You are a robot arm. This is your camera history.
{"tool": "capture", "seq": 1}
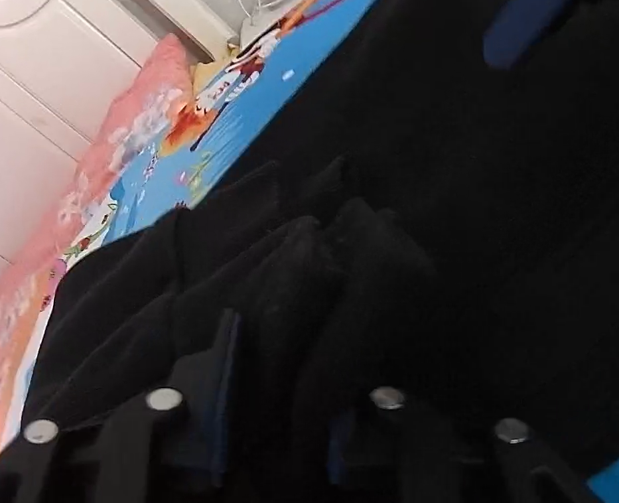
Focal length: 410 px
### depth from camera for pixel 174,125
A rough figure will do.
0.49m.

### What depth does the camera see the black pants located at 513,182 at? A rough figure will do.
0.13m.

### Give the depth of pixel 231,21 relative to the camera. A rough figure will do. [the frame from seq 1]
0.76m.

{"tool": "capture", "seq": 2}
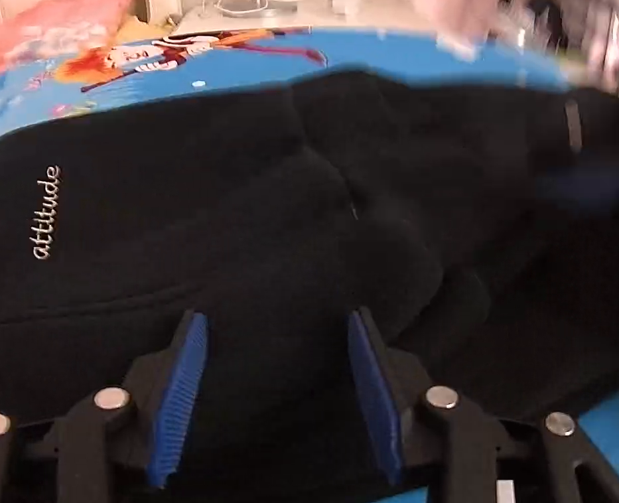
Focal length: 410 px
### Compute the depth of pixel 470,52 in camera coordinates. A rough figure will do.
0.41m.

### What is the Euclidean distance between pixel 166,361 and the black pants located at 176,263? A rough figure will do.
0.07m.

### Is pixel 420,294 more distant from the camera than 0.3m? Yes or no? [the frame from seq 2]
No.

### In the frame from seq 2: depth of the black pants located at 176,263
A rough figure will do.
0.15m.

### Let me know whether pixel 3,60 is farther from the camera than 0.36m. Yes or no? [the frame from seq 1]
Yes.

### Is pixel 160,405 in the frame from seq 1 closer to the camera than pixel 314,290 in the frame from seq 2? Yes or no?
Yes.

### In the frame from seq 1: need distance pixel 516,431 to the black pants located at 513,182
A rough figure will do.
0.09m.

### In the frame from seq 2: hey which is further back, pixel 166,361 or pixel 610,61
Pixel 610,61.

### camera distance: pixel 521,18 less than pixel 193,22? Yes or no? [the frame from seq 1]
Yes.

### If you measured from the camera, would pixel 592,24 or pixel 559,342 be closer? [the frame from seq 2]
Pixel 559,342.

